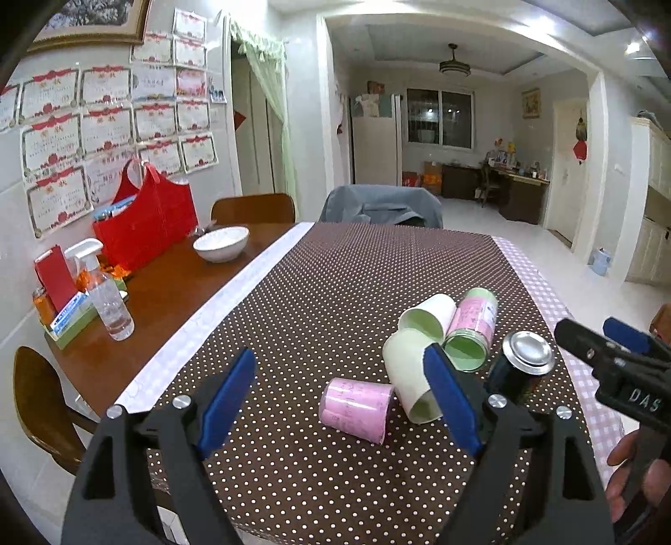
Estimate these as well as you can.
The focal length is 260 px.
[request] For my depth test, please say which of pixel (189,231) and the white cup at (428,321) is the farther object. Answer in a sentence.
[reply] Between pixel (189,231) and the white cup at (428,321), the one lying at greater depth is pixel (189,231).
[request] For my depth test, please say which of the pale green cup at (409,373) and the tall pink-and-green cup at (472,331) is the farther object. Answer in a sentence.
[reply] Between the pale green cup at (409,373) and the tall pink-and-green cup at (472,331), the one lying at greater depth is the tall pink-and-green cup.
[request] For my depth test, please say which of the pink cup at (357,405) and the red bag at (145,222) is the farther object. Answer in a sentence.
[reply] Between the pink cup at (357,405) and the red bag at (145,222), the one lying at greater depth is the red bag.
